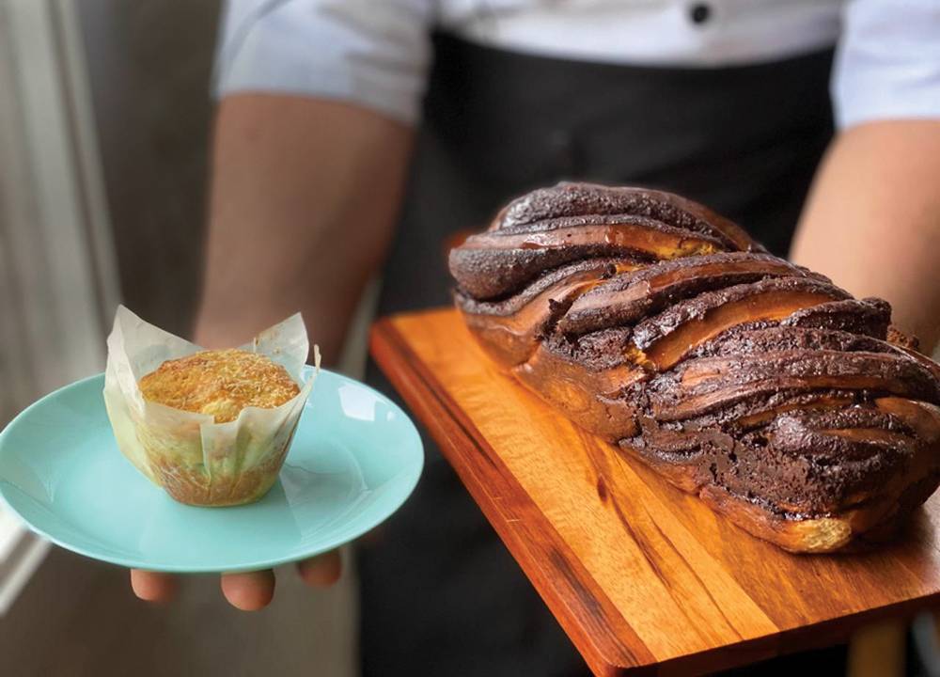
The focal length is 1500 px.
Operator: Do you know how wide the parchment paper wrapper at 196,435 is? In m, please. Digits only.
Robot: 0.081
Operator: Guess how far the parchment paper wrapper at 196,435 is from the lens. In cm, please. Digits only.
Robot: 61.3
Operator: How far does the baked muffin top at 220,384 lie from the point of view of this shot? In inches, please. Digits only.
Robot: 25.0
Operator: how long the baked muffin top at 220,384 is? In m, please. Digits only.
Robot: 0.066
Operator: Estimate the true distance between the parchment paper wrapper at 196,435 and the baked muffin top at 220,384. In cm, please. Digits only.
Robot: 3.0
